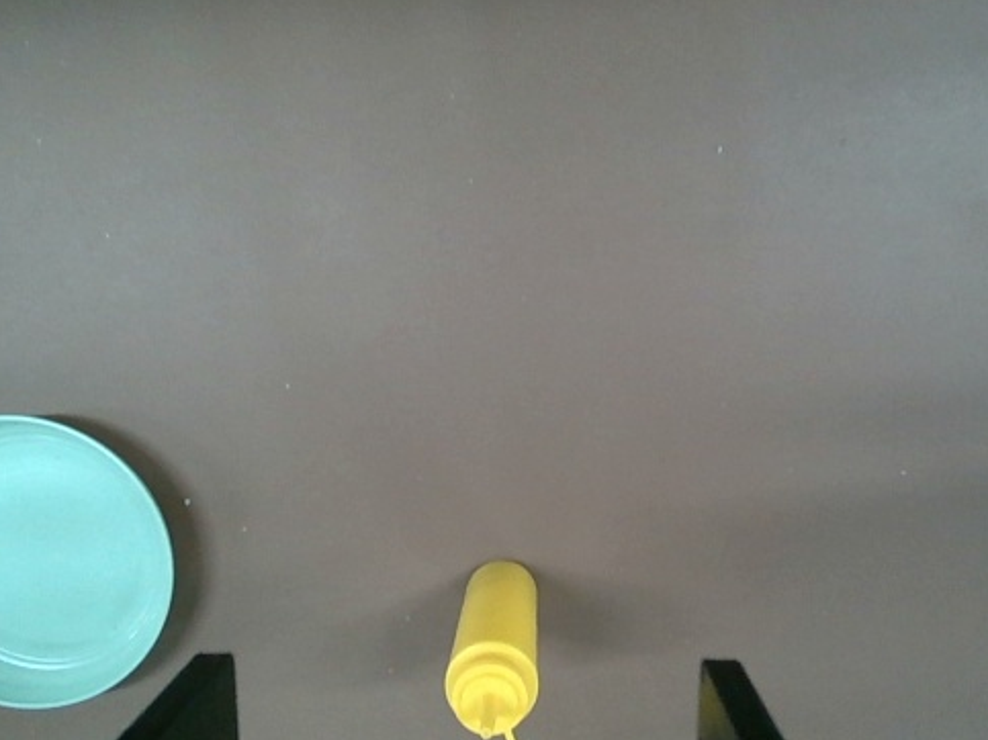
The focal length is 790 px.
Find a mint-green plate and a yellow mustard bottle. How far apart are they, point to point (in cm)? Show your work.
Mint-green plate: pixel (21, 557), depth ≈ 53.3 cm
Yellow mustard bottle: pixel (491, 651), depth ≈ 40.5 cm
Offset across the image ≈ 32.6 cm
Depth offset = 53.3 − 40.5 = 12.8 cm
Straight-line distance = √(offset across the image² + depth offset²) = √(32.6² + 12.8²) = 35.0 cm
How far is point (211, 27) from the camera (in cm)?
49.3
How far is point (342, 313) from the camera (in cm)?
51.5
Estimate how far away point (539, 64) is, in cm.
49.5
